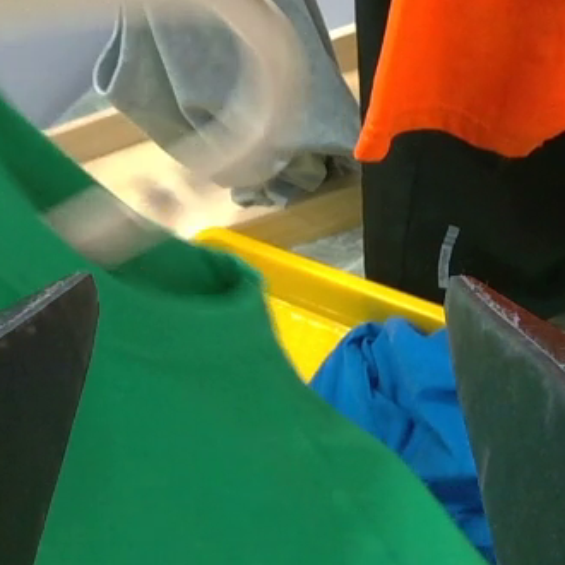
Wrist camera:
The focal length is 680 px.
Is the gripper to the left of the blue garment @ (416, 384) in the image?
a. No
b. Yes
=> b.
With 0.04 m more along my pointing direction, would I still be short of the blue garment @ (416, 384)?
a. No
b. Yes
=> b.
